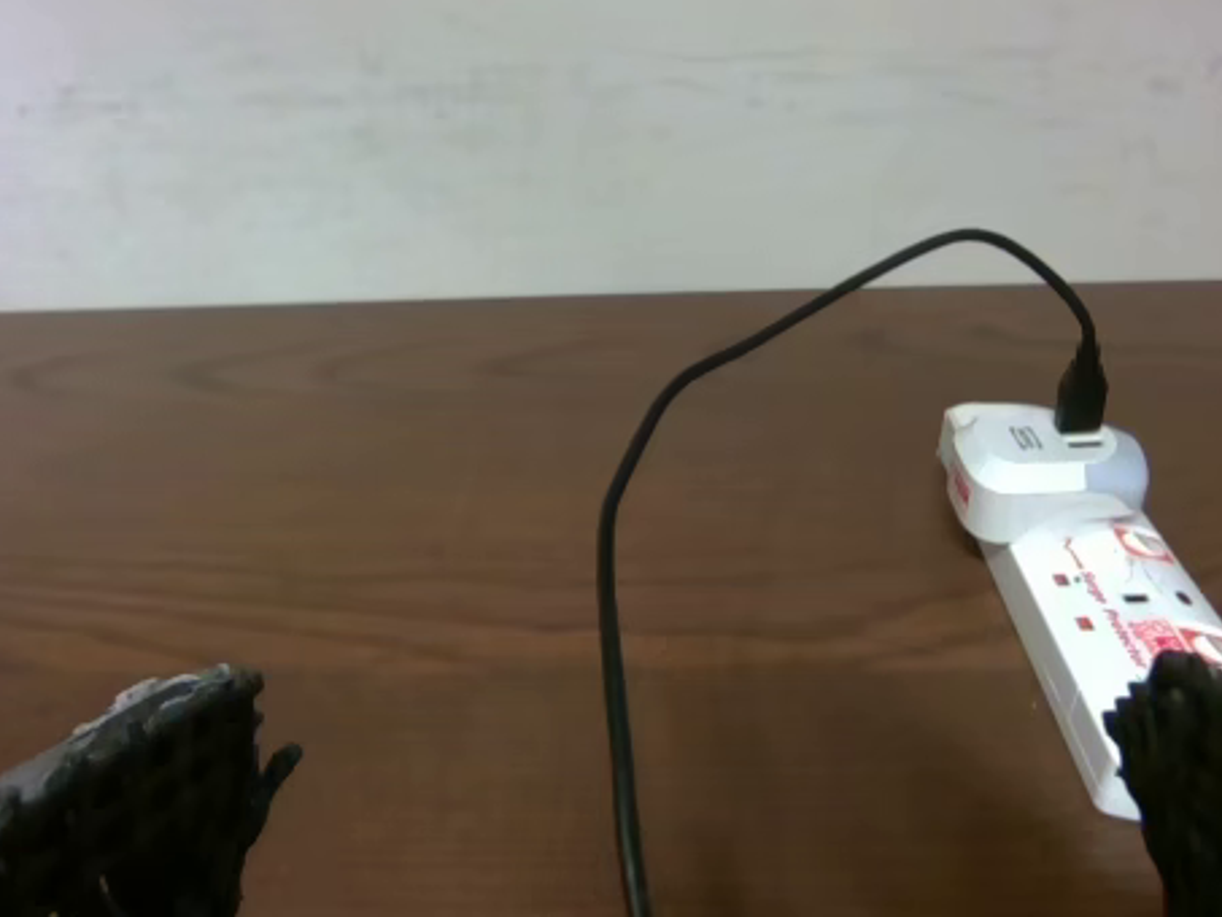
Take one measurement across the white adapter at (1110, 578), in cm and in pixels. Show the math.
Physical size ≈ 6.6 cm
Opposite edges: (1016, 626), (1168, 550)
Size in the image = √((1168 − 1016)² + (626 − 550)²) = 170 px
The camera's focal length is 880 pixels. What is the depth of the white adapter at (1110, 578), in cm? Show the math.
Depth = focal length × physical size ÷ size in the image = 880 × 6.6 ÷ 170 = 34.2 cm
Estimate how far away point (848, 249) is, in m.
0.598
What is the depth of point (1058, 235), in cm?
58.7
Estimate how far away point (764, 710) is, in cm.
30.1
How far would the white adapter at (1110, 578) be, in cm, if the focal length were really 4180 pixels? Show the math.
Depth = focal length × physical size ÷ size in the image = 4180 × 6.6 ÷ 170 = 162.3 cm
